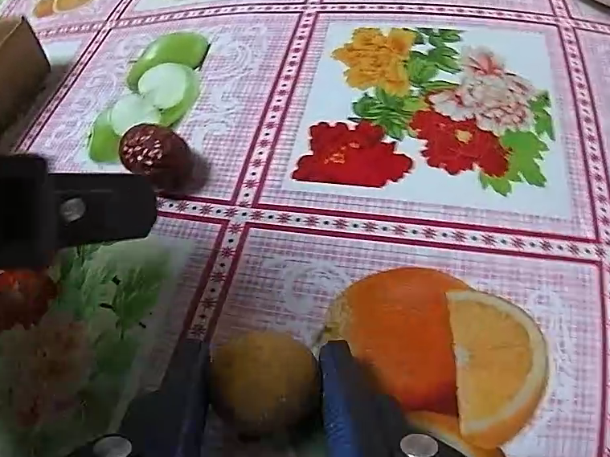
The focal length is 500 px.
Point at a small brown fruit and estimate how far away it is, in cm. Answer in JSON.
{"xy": [264, 392], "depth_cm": 11.1}
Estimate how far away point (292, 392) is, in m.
0.113
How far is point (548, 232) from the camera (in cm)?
13.6
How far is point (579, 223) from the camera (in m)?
0.135
